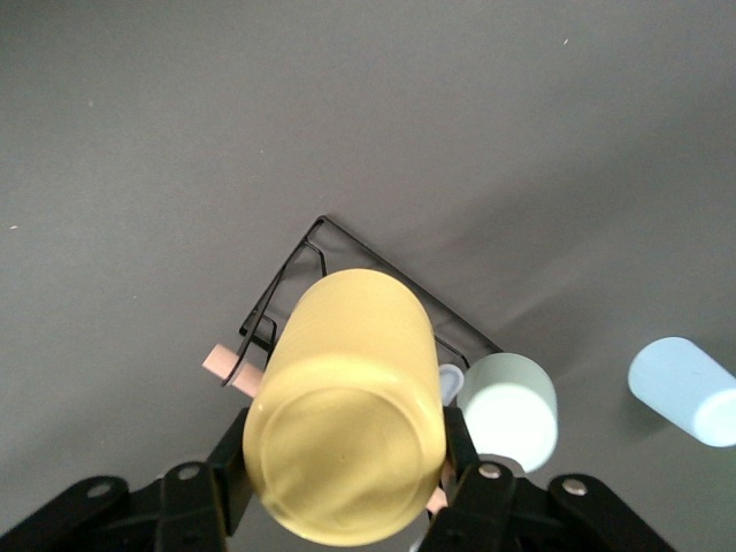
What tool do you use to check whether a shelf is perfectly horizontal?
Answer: A spirit level
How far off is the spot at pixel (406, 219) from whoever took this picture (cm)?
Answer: It's 38.7 cm away.
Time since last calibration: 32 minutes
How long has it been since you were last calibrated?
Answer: 32 minutes
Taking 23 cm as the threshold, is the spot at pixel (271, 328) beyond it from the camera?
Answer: Yes.
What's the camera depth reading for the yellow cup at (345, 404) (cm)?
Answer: Somewhere near 12.4 cm.
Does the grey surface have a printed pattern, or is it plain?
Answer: Plain, with a few tiny specks
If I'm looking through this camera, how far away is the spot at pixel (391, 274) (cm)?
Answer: About 40.0 cm.
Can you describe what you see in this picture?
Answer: My gripper is around a yellow cup above a black wire rack, with pale green and light blue cups nearby on a plain grey surface.
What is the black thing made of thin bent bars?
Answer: It's a wire rack.
